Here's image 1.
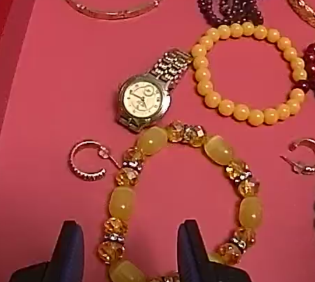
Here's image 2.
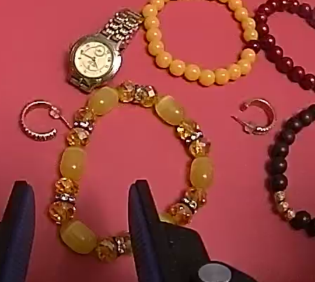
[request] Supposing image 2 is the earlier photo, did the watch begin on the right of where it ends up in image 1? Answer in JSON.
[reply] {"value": "no"}
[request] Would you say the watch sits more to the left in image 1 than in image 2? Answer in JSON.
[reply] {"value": "no"}
